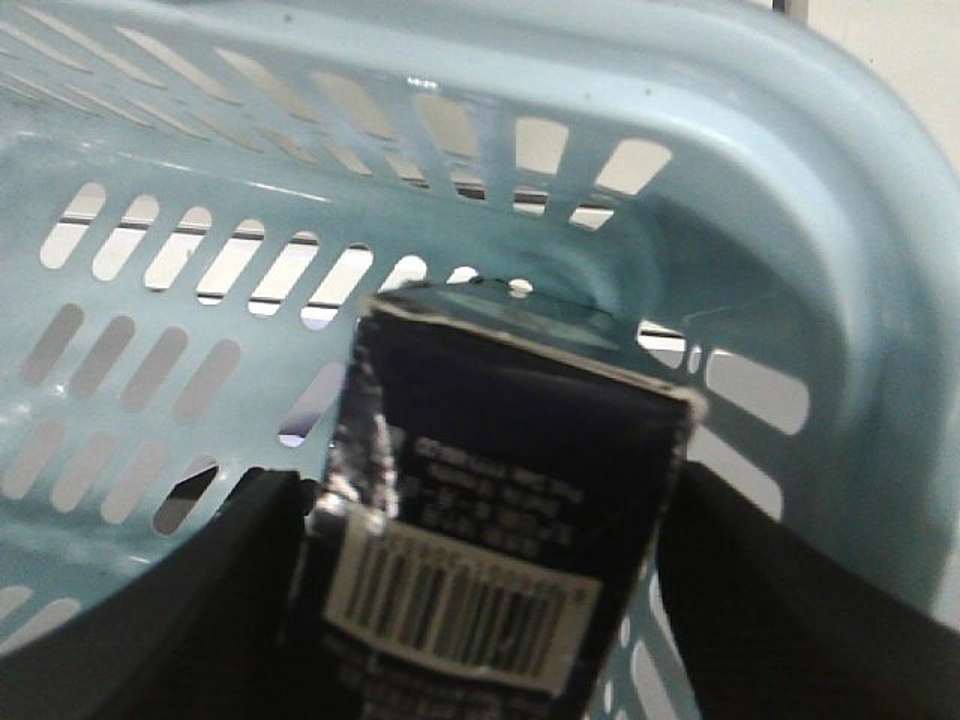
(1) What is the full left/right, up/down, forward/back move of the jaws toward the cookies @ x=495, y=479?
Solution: 0.2 cm to the right; 2.5 cm up; 2.7 cm back.
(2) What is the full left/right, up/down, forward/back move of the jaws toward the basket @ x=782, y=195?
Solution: 4.0 cm to the right; 5.3 cm up; 0.3 cm back.
